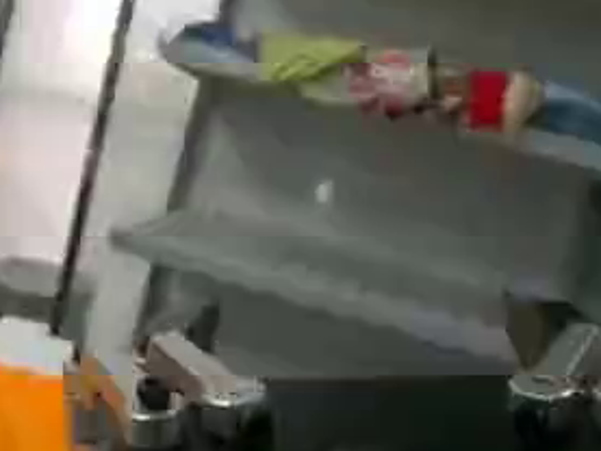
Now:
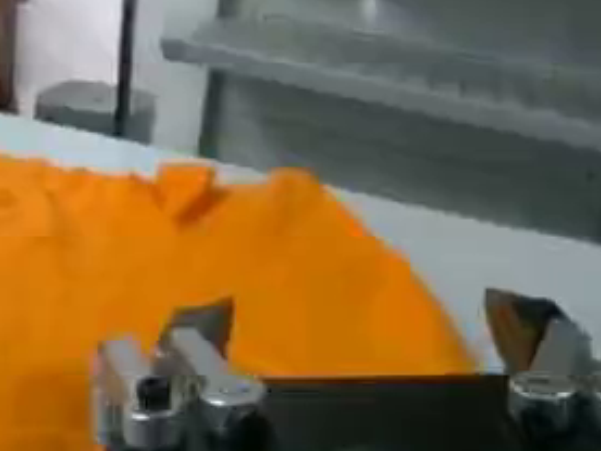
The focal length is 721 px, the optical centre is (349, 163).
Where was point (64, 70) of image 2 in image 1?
[9, 246]
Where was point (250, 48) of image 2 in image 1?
[195, 244]
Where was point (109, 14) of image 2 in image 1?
[63, 196]
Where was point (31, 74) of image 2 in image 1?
out of view
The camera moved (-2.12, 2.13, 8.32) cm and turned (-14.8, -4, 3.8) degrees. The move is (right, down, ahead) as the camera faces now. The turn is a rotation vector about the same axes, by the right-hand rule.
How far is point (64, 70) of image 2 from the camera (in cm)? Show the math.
Same point in image 1: (9, 246)
Lens distortion: small
Without the rotation = (9, 246) rotated by (14.8, 4, -3.8) degrees = (69, 79)
Shift in y = 79 - 70 = 9 px, too small to triangulate
Depth ~ 198.8 cm
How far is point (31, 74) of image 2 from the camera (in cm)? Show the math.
Same point in image 1: out of view, so can't triangulate
Depth ~ 201.4 cm
